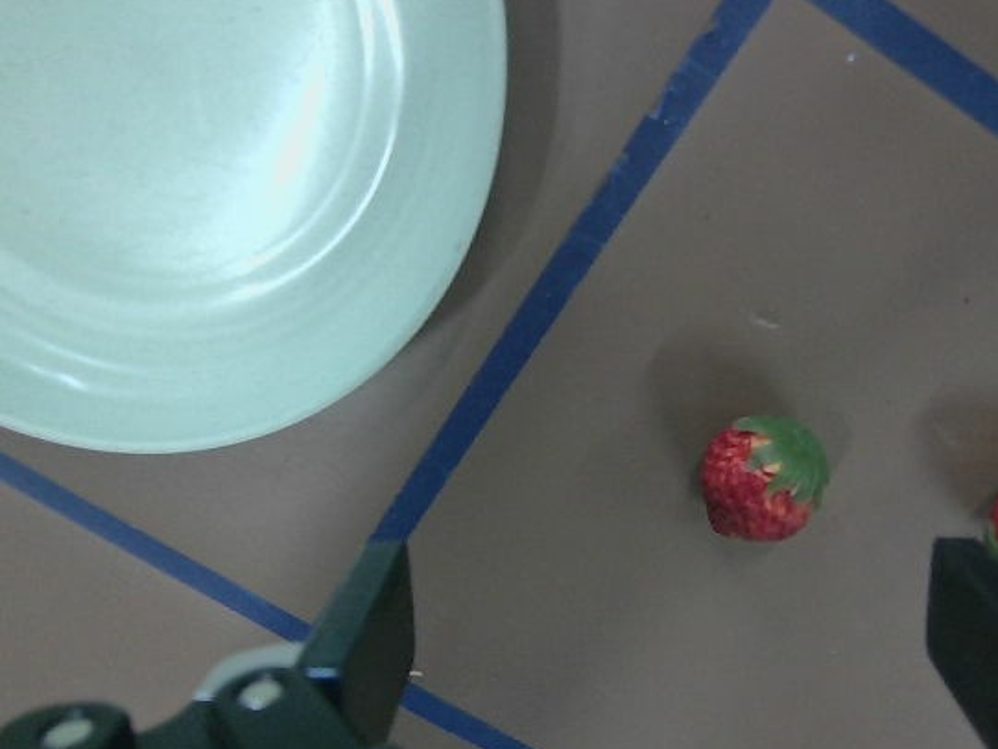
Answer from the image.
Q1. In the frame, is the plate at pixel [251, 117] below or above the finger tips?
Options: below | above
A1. above

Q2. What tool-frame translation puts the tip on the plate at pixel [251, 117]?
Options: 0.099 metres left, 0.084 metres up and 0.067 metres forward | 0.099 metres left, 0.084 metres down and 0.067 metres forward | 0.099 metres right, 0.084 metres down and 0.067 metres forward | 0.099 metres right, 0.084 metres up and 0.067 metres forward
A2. 0.099 metres left, 0.084 metres up and 0.067 metres forward

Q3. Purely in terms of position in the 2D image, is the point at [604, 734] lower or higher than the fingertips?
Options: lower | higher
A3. lower

